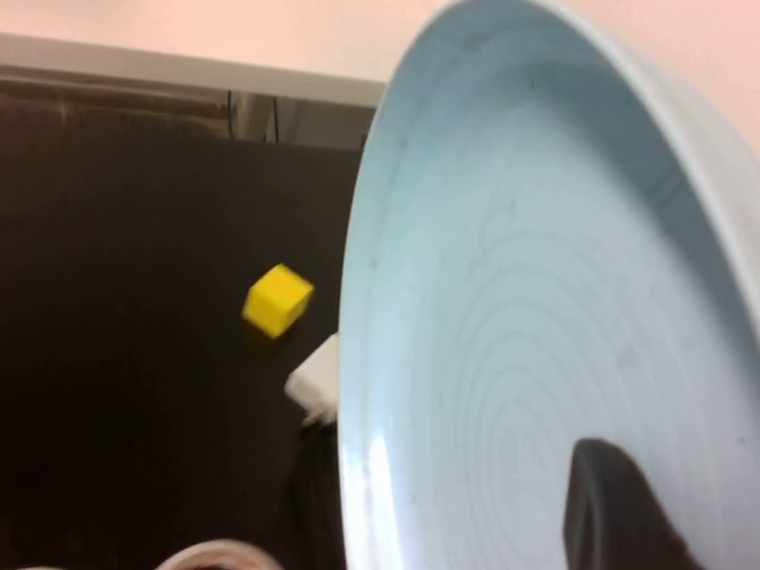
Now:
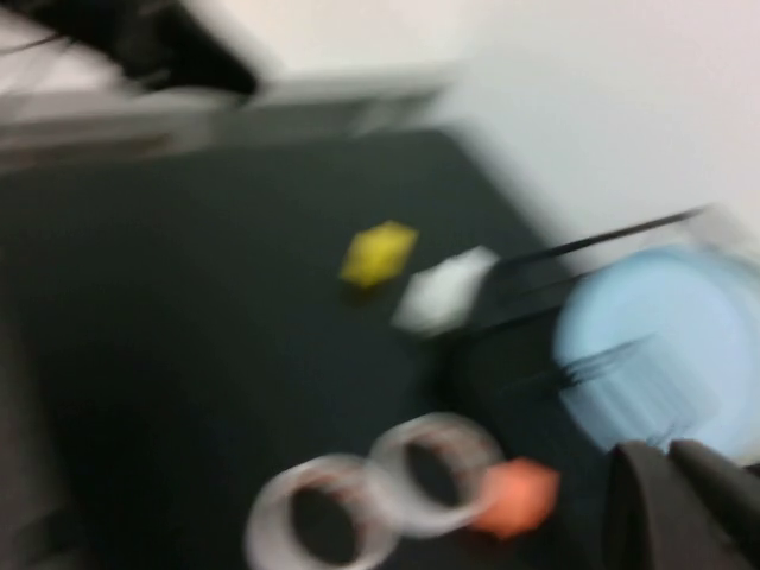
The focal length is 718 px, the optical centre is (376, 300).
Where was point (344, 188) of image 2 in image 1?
[301, 211]
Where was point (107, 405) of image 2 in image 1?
out of view
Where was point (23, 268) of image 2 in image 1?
out of view
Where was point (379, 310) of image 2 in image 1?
[266, 375]
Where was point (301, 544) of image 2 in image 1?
out of view
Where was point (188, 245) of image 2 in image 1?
[57, 239]
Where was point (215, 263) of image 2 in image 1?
[80, 268]
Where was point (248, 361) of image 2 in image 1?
[49, 406]
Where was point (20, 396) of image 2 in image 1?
out of view
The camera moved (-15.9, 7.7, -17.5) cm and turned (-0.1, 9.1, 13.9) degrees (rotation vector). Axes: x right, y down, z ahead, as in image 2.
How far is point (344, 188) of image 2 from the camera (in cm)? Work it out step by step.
Match in image 1: (301, 211)
Lens distortion: small
With the camera's turn undone = (301, 211) rotated by (0.1, -9.1, -13.9) degrees = (164, 242)
Shift in x = 164 − 344 = -180 px
Pixels from centre = 164 − 376 = -212 px
Depth = (focal length × move right − pixels from centre × move ahead) ÷ shift = (718 × (-15.9) − (-212) × (-17.5)) ÷ (-180) = (-11416.2 − 3710) ÷ (-180) = -15126.2 ÷ (-180) = 84.0 cm
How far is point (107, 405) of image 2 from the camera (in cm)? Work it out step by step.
Match in image 1: out of view, so can't triangulate
Estimated depth ≈ 55.3 cm
